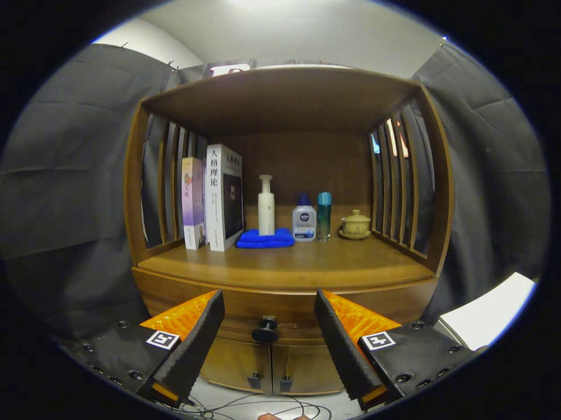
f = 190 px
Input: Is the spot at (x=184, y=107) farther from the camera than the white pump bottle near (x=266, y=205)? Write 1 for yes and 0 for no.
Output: 0
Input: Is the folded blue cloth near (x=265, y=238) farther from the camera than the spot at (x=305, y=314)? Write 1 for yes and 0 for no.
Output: 1
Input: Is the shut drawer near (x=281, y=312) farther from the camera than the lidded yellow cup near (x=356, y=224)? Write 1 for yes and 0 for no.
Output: 0
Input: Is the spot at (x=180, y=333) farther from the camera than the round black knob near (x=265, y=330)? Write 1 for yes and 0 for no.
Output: 0
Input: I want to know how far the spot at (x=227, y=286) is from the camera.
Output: 25 cm
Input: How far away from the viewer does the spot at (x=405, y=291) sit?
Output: 21 cm
